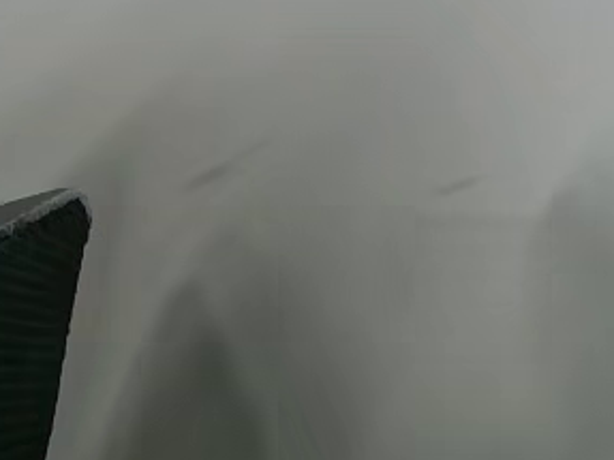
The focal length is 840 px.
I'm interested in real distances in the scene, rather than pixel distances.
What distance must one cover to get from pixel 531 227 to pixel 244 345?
42mm

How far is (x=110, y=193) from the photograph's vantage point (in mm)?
121

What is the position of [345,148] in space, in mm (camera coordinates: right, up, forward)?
(6, 12, 123)

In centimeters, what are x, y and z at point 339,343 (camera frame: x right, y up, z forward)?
(0.4, -1.5, 11.0)

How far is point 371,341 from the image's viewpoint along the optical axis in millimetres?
110

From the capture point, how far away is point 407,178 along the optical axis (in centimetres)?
11.9

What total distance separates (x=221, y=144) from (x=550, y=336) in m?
0.054

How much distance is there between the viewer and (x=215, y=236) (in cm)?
11.7

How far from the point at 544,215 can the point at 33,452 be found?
0.235 ft

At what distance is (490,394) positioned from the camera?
0.346 ft

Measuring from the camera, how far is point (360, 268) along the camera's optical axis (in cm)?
11.5

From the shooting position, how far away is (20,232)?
3.02 inches

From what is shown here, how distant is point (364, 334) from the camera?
111 mm

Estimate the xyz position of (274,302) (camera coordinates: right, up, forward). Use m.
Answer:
(-0.004, -0.010, 0.113)

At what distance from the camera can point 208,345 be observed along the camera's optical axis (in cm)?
11.0
